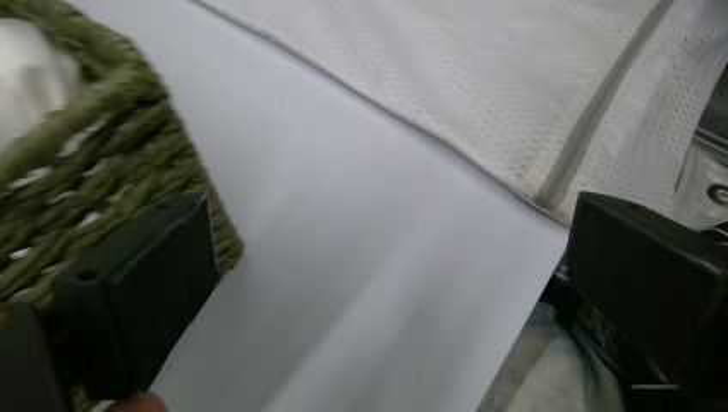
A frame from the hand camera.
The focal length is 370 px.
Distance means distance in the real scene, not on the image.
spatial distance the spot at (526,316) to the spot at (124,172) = 18.2 centimeters.
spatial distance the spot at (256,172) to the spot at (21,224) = 13.4 centimeters.
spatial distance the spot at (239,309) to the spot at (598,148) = 23.7 centimeters.
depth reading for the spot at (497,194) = 21.9 centimeters.
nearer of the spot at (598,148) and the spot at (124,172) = The spot at (124,172).
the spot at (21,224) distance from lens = 9.3 centimeters.
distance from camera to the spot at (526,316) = 18.5 centimeters.
